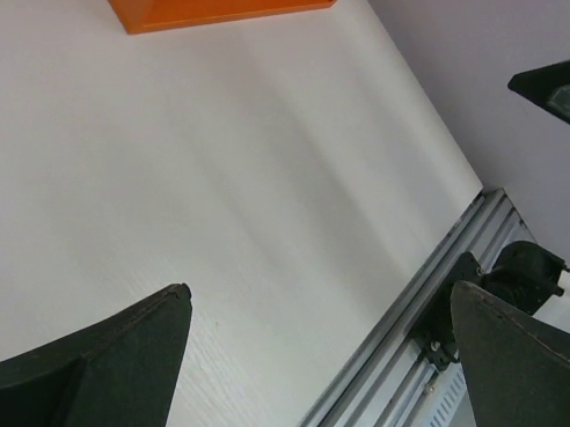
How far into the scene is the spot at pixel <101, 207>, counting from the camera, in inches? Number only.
15.7

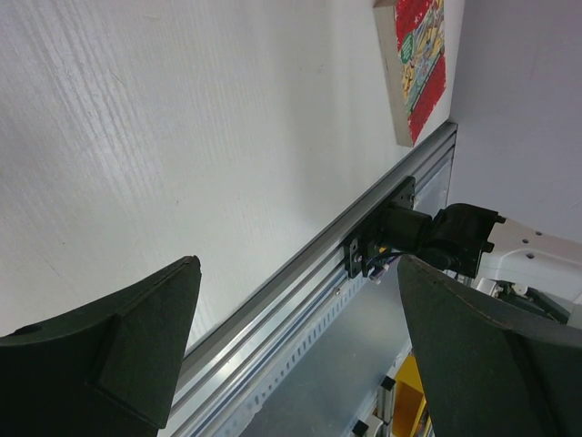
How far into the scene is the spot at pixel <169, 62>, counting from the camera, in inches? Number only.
8.2

